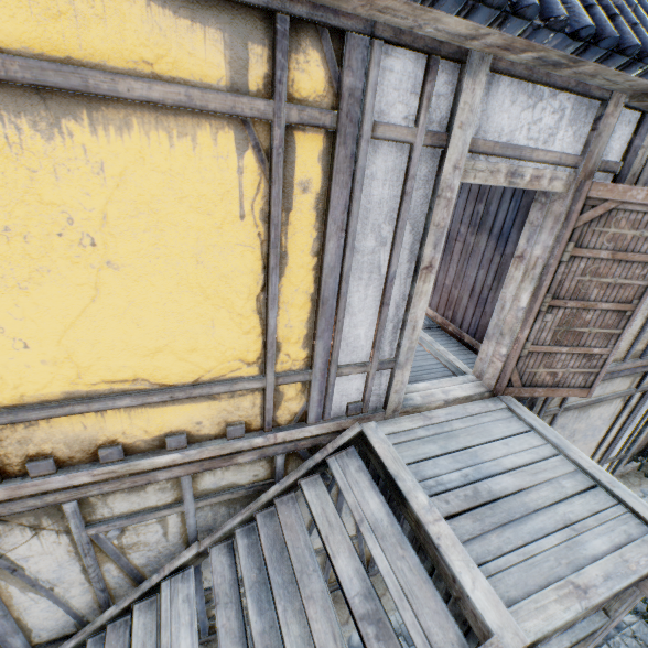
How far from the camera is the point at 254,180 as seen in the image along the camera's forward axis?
2.08 metres

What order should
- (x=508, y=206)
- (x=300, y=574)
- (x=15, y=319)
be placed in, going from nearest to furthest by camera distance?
(x=15, y=319)
(x=300, y=574)
(x=508, y=206)

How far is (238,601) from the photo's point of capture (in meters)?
2.70

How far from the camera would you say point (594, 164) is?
287 cm

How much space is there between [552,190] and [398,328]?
1694mm

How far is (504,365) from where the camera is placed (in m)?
3.70

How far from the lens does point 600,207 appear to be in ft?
9.64

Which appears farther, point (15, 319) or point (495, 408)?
point (495, 408)

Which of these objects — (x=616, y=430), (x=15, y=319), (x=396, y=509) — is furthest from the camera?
(x=616, y=430)

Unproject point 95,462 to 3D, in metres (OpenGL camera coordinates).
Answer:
(-1.63, -0.99, -2.54)

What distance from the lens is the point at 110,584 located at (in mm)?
3112

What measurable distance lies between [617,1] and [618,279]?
86.9 inches

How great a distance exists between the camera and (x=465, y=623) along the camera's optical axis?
2.11 meters

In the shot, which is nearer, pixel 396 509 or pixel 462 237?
pixel 396 509

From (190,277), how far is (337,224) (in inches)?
39.1

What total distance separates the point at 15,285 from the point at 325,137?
186 cm

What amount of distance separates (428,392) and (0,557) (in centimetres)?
373

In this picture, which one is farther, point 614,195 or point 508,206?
point 508,206

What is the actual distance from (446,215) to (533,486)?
2268 millimetres

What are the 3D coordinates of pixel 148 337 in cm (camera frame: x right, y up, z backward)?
(-111, -9, -227)

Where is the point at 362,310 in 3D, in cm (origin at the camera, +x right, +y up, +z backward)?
(30, 10, -277)

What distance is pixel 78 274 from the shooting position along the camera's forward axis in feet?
6.50

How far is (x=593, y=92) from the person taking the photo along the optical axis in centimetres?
257
